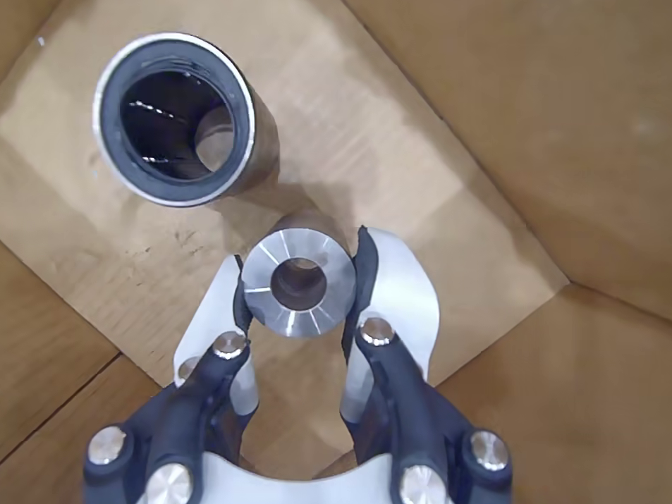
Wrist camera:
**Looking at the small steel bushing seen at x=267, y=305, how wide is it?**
0.036 metres

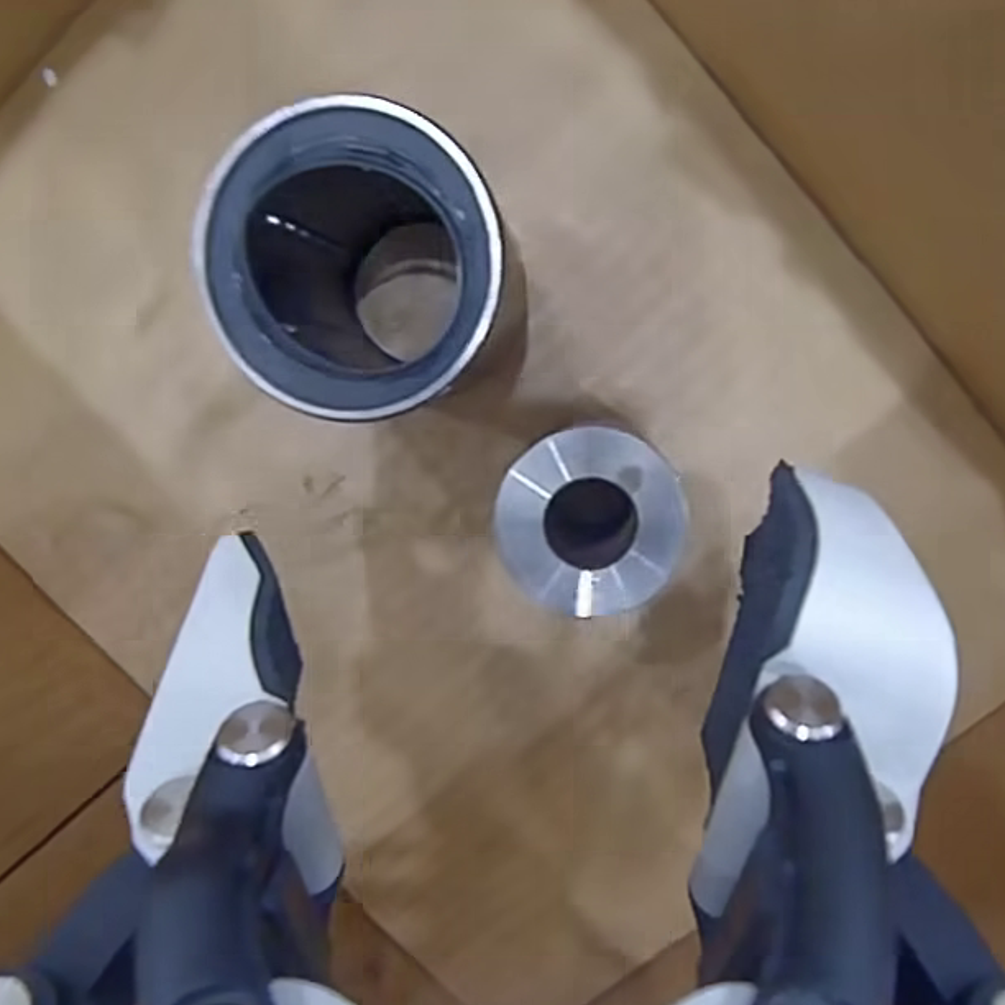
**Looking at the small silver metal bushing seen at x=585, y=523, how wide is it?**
0.036 metres

